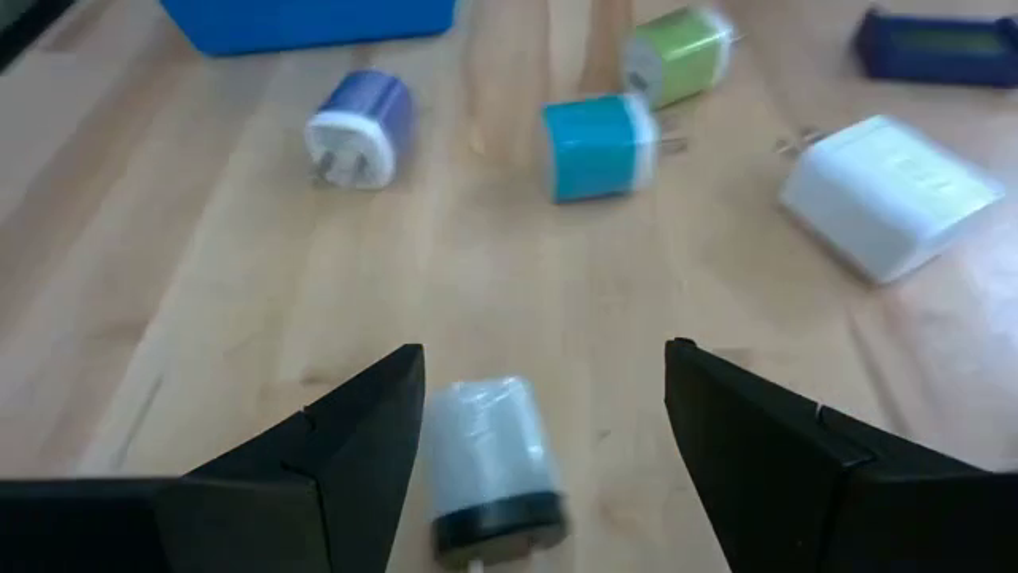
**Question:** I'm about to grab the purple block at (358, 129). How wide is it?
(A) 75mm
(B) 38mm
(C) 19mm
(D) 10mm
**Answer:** (B)

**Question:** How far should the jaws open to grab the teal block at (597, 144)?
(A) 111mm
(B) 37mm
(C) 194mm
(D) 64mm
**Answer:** (B)

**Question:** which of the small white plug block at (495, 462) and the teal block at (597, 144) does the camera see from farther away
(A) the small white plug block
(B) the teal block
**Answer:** (B)

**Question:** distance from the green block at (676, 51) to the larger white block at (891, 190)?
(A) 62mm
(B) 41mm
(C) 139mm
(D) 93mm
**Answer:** (D)

